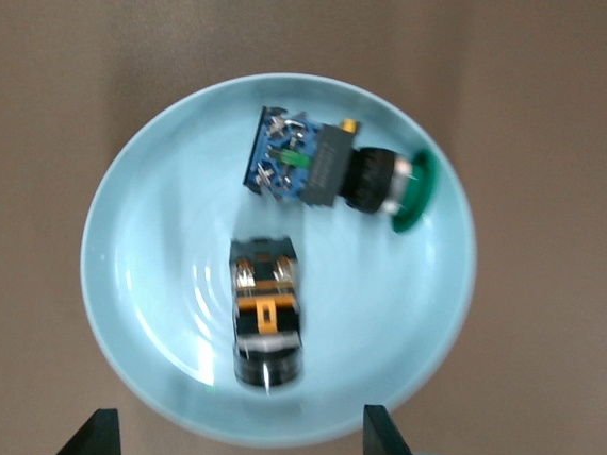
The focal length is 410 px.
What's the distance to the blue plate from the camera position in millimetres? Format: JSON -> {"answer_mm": 220}
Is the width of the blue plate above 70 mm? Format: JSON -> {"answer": true}
